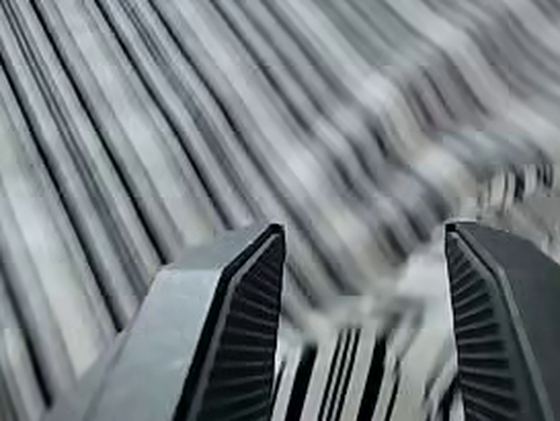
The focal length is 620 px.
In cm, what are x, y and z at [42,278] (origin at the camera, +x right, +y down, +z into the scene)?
(-6.4, 1.8, 18.4)

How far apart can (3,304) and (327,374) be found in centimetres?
9.0

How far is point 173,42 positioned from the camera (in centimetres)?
23.9

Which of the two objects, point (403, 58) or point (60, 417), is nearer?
point (60, 417)

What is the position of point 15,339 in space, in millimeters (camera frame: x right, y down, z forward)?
(-67, 33, 173)

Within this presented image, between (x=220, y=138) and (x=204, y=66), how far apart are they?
0.035 meters

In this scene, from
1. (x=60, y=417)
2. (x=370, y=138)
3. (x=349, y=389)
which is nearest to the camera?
(x=60, y=417)

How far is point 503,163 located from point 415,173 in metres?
0.029

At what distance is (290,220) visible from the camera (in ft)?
0.616

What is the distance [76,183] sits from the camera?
0.663 feet

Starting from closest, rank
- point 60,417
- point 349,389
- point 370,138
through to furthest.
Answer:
point 60,417 → point 349,389 → point 370,138

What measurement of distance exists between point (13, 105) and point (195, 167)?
0.067 m

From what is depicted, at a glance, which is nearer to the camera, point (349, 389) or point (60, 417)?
point (60, 417)

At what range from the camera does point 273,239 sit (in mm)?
94

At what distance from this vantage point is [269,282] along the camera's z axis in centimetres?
9.1

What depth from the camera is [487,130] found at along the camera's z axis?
0.662 feet

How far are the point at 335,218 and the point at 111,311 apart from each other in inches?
2.60

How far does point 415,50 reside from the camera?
22.5 cm

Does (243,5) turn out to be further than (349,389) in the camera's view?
Yes

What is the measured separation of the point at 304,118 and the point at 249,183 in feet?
0.106

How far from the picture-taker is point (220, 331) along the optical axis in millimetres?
70

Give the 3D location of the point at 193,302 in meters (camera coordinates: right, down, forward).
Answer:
(-0.010, 0.010, 0.074)

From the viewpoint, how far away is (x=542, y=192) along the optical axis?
185mm
